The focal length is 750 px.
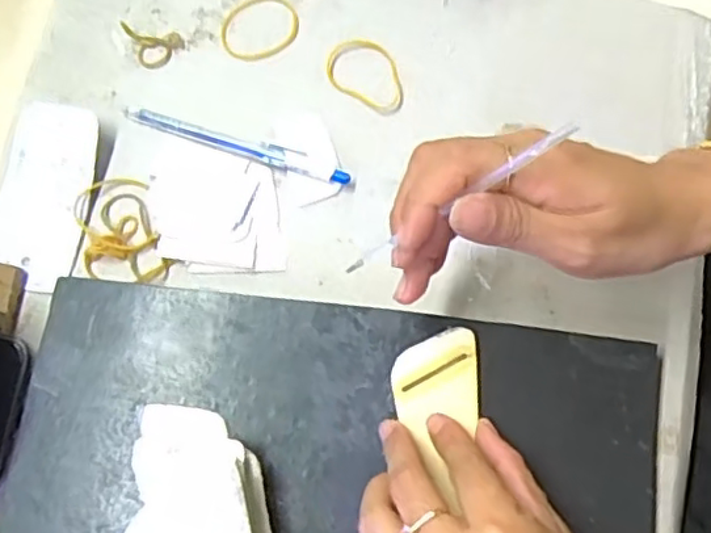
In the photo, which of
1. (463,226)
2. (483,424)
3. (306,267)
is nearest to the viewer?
(463,226)

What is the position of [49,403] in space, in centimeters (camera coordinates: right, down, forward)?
(-15.2, 6.8, 37.2)

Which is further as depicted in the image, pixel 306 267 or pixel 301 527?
pixel 306 267

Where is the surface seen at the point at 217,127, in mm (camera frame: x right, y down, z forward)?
(-78, -78, 424)

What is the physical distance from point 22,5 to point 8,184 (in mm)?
117

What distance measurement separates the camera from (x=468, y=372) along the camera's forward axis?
36.1cm

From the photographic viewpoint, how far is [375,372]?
369 millimetres

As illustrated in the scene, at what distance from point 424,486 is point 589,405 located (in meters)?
0.10

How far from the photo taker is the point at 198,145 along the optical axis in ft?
1.39

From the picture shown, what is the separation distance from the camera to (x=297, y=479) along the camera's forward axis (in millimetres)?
359

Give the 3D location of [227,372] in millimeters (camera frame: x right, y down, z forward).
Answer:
(-63, 52, 372)

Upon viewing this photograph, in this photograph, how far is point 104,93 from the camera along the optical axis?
1.434ft

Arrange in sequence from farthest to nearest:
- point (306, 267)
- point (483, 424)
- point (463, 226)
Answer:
point (306, 267) → point (483, 424) → point (463, 226)

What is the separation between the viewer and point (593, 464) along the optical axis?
1.169 feet

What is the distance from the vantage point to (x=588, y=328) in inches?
15.61

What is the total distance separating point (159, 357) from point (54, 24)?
0.730 feet

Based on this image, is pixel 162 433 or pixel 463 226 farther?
pixel 162 433

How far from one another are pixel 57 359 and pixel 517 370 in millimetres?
229

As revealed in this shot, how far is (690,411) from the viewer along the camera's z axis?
0.38 metres

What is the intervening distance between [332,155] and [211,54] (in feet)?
0.32

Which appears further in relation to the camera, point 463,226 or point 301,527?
point 301,527

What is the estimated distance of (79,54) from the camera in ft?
1.46

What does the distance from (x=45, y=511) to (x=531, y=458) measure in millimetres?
236
